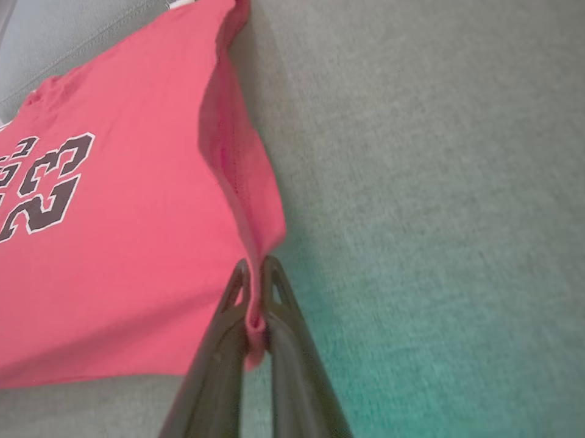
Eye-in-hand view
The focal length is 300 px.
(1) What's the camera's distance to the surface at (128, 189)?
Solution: approx. 16.5 cm
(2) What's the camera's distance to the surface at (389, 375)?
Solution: approx. 11.5 cm
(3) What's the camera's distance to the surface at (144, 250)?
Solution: approx. 14.4 cm
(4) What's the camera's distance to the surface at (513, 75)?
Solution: approx. 14.9 cm
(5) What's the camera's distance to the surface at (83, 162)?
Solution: approx. 19.3 cm
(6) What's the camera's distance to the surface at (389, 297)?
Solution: approx. 12.5 cm
